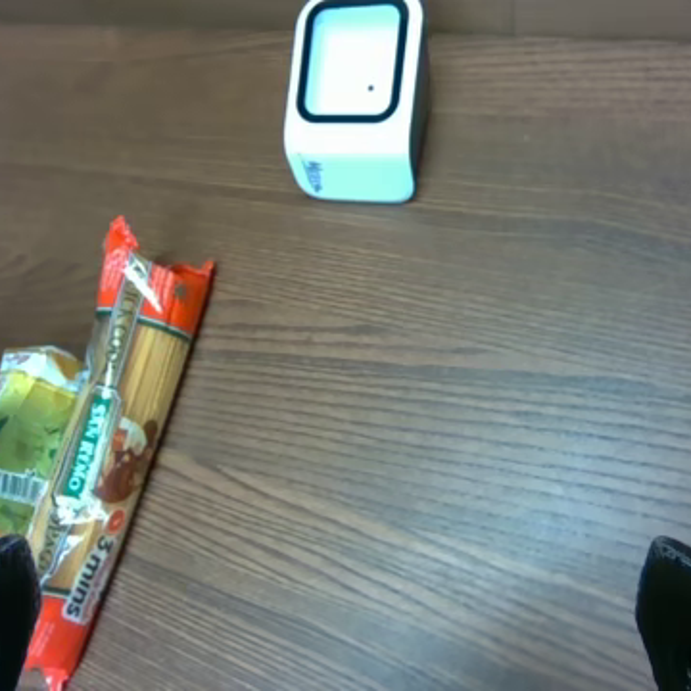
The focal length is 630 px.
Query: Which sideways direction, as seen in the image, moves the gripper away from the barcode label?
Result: Right.
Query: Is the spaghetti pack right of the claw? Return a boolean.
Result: False
